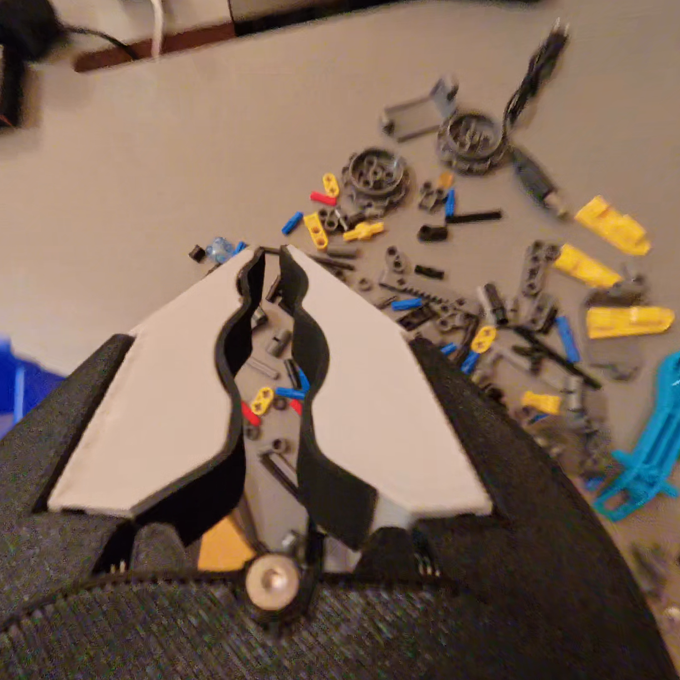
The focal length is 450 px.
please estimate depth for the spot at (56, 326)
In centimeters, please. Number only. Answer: 24
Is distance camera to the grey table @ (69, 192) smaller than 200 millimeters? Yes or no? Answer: No
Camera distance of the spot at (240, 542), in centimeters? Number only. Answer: 22
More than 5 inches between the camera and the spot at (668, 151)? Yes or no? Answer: Yes
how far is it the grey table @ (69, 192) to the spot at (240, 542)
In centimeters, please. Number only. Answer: 23
